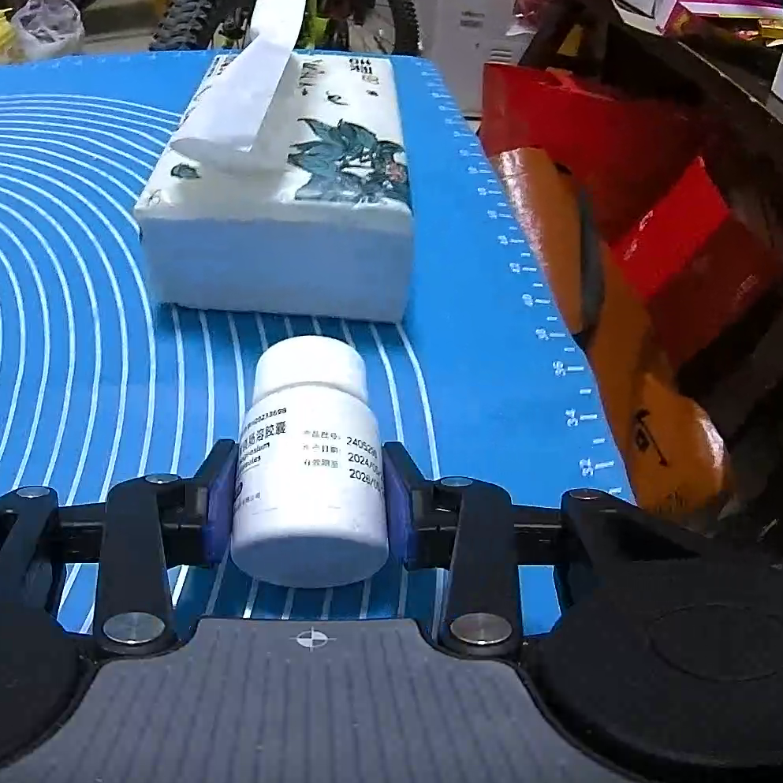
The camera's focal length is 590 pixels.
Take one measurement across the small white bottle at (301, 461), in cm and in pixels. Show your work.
Actual size ~ 3.0 cm
Edges: (238, 461), (381, 461)
Size in pixels = 381 - 238 = 143 px
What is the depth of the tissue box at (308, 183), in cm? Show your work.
Actual size ~ 8.5 cm
Edges: (153, 173), (409, 191)
Size in pixels = sqrt((409 - 153)**2 + (191 - 173)**2) = 257 px
Depth = focal length * actual size / size in pixels = 590 * 8.5 / 257 = 19.5 cm
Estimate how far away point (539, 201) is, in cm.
47.7
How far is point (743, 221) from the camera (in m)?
0.514
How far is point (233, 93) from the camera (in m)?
0.165
